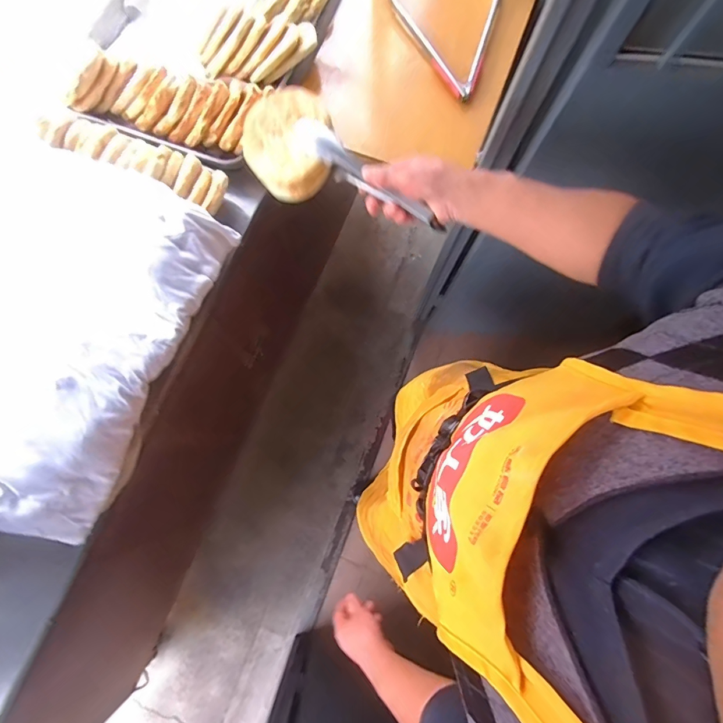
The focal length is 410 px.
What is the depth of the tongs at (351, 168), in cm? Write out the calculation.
Endpoints: (295, 123), (445, 231)
True size ≈ 25.1 cm
Apparent size = √((445 - 295)² + (231 - 123)²) = 185 px
Distance from the camera = focal length × true size / apparent size = 410 × 25.1 / 185 = 55.6 cm
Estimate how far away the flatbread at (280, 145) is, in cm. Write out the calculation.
Endpoints: (288, 87), (289, 204)
True size ≈ 16.4 cm
Apparent size = √((289 - 288)² + (204 - 87)²) = 117 px
Distance from the camera = focal length × true size / apparent size = 410 × 16.4 / 117 = 57.5 cm
